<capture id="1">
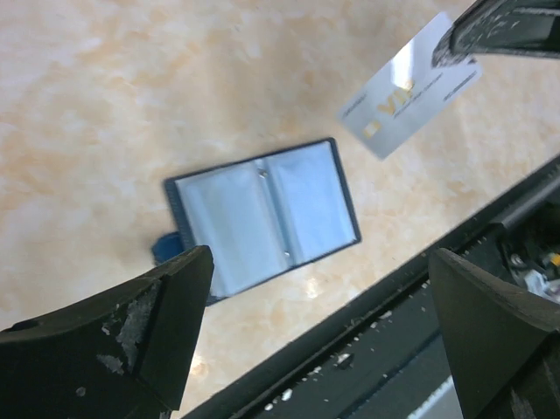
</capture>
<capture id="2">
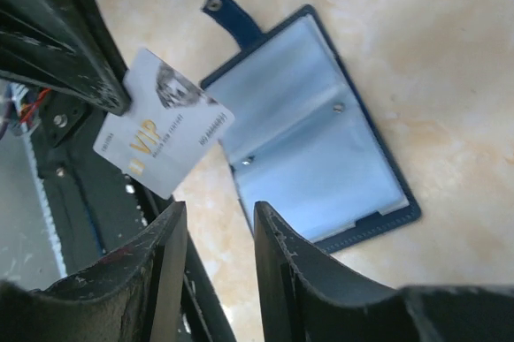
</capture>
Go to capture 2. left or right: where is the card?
left

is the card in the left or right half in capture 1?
right

